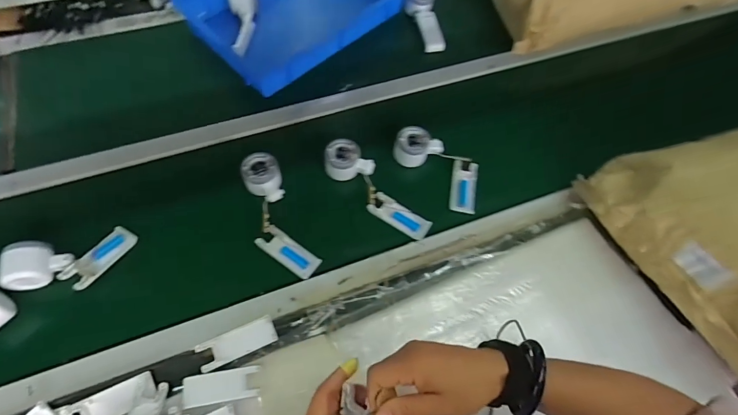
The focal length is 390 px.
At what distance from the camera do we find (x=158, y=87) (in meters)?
0.769

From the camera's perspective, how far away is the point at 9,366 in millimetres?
534

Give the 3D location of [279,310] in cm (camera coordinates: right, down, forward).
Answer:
(-13.5, 15.6, 58.0)

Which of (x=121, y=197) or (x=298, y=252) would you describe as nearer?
(x=298, y=252)

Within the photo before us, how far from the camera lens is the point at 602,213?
2.126 ft

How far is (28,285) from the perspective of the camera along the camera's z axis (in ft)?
1.771

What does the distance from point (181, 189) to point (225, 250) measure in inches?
5.95

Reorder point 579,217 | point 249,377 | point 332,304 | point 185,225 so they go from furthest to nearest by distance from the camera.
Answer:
point 185,225 → point 579,217 → point 332,304 → point 249,377

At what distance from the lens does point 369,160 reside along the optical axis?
681 mm

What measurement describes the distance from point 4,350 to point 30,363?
0.039 meters

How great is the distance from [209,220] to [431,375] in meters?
0.616

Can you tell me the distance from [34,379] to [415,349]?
526 millimetres

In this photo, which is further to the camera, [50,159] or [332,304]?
[50,159]

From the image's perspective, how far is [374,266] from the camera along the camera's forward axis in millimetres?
618

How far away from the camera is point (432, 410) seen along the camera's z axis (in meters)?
0.321

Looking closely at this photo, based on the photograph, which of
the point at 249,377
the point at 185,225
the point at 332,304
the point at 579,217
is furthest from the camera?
the point at 185,225

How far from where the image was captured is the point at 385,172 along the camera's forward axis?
2.346ft

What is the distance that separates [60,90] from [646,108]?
1.213 meters

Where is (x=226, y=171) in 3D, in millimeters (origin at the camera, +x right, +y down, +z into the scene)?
(-294, -75, 796)

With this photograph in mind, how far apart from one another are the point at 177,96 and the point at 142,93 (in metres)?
0.061

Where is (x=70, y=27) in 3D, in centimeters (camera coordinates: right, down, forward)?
(-61.8, -37.3, 79.6)

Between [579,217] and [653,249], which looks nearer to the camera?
[653,249]

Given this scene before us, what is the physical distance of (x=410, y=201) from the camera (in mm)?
692
